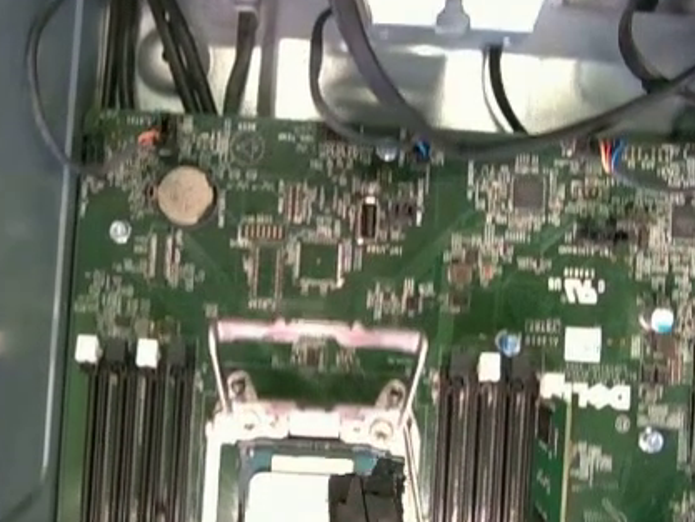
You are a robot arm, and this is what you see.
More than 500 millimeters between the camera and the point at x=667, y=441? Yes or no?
no
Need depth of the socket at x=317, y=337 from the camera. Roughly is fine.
237 millimeters
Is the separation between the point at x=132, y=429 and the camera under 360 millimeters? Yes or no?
yes
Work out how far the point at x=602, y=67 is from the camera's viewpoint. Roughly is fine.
254 millimeters
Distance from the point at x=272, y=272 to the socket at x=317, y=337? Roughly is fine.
28 millimeters
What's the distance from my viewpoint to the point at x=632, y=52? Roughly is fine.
227 millimeters
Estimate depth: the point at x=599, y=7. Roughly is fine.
255 millimeters
